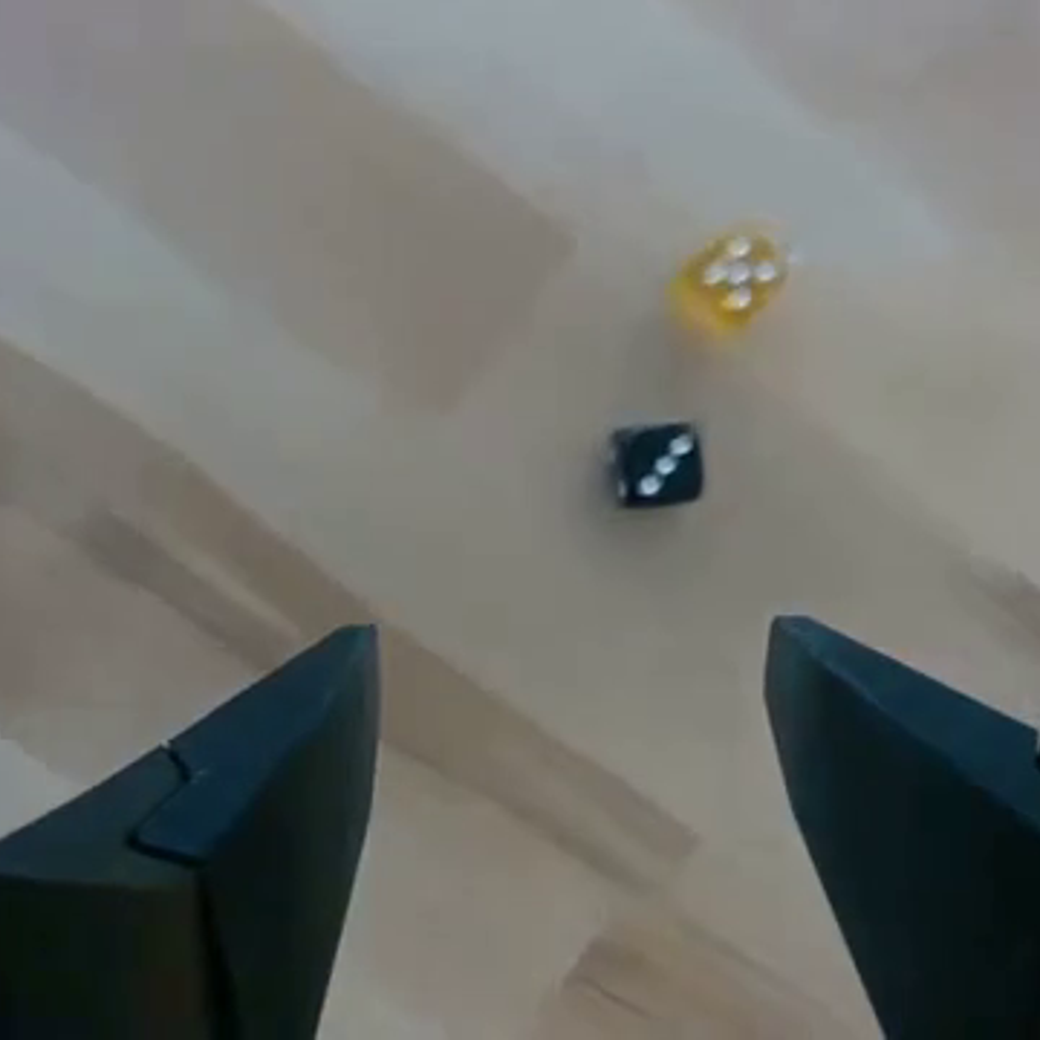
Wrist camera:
Judging from the image, how far is the black die at pixel (654, 466) from the yellow die at pixel (732, 281)?
A. 23 millimetres
B. 36 millimetres
C. 15 millimetres
Answer: B
Quick check: width of the black die at pixel (654, 466)?
A. 15 millimetres
B. 34 millimetres
C. 74 millimetres
Answer: A
depth of the black die at pixel (654, 466)
A. 158 millimetres
B. 264 millimetres
Answer: A
